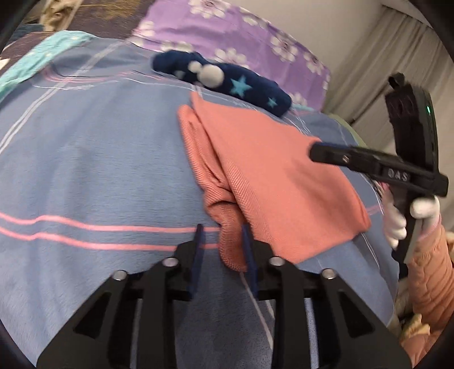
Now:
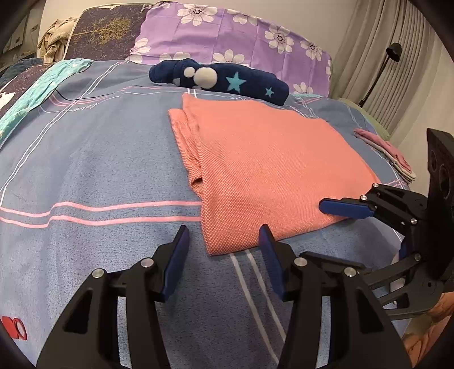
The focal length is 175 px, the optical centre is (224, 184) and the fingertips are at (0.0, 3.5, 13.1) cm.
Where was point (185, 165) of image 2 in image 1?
[200, 182]
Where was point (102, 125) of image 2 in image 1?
[98, 115]
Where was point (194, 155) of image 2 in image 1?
[212, 172]
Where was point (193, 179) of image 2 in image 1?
[212, 202]
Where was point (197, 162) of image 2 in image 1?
[216, 180]
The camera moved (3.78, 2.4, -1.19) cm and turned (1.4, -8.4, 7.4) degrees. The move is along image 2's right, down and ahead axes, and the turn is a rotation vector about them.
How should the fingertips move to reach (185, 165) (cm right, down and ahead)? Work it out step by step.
In image 1: (200, 182)
Lens distortion: small
Without the rotation = (200, 182) rotated by (-1.4, 8.4, -7.4) degrees = (226, 188)
Shift in x = 226 − 185 = 41 px
Pixels from centre = 226 − 224 = 2 px
Depth = (focal length × move right − pixels from centre × move ahead) ÷ shift = (175 × 3.78 − 2 × (-1.19)) ÷ 41 = (661.5 − (-2.38)) ÷ 41 = 663.88 ÷ 41 = 16.2 cm
Right of the camera = (x − centre x) × depth ÷ focal length = (185 − 224) × 16.2 ÷ 175 = -3.6 cm
Down from the camera = (y − centre y) × depth ÷ focal length = (165 − 184) × 16.2 ÷ 175 = -1.8 cm
From the fingertips = (right, down, depth) − fingertips = (-3.6, -1.8, 16.2) − (0.0, 3.5, 13.1) = (-3.6, -5.3, 3.1) cm
Between the fingers? no
